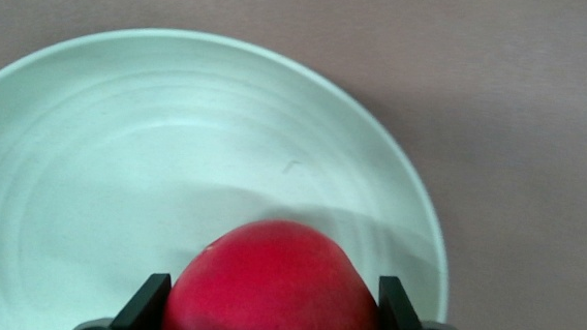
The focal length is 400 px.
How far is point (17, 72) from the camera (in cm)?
14.7
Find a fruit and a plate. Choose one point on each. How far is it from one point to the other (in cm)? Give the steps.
Fruit: pixel (271, 311), depth ≈ 11.1 cm
Plate: pixel (126, 146), depth ≈ 17.5 cm
Gap in the image plane ≈ 8.2 cm
Depth gap = 17.5 − 11.1 = 6.4 cm
Straight-line distance = √(gap in the image plane² + depth gap²) = √(8.2² + 6.4²) = 10.4 cm
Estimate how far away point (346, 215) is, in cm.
18.3
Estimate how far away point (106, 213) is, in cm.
18.1
